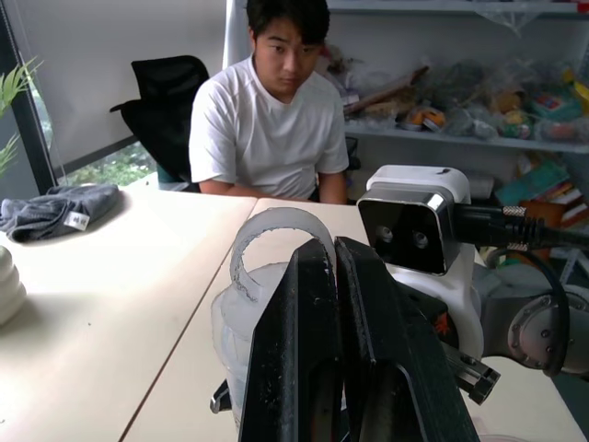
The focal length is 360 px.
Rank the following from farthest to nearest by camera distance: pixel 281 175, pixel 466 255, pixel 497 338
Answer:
pixel 281 175
pixel 497 338
pixel 466 255

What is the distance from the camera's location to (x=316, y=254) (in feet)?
0.281

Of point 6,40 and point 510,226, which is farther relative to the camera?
point 6,40

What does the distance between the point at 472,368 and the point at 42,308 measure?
1.574 feet

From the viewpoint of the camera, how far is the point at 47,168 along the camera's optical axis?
864mm

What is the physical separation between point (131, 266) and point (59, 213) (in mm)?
187

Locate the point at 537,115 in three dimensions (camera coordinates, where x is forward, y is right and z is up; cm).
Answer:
(140.5, 94.3, 41.9)

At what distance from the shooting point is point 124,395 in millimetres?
333

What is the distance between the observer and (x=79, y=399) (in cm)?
32.9

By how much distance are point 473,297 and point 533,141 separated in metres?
1.527

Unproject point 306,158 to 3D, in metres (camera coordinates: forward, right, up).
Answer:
(1.091, 0.031, 0.191)

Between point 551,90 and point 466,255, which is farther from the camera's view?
point 551,90

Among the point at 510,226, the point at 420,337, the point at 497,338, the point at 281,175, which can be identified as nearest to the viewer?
the point at 420,337

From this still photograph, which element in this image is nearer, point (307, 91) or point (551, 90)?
point (307, 91)

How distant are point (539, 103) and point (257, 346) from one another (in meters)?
1.740

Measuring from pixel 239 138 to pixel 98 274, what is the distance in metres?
0.597

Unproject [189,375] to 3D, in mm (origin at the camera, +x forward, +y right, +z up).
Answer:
(350, -104, -149)

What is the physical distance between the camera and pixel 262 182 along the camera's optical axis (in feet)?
3.573

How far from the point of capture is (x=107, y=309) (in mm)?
435

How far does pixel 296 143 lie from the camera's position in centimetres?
105.0

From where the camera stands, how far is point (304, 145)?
106.2 cm

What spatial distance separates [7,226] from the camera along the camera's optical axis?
22.16 inches
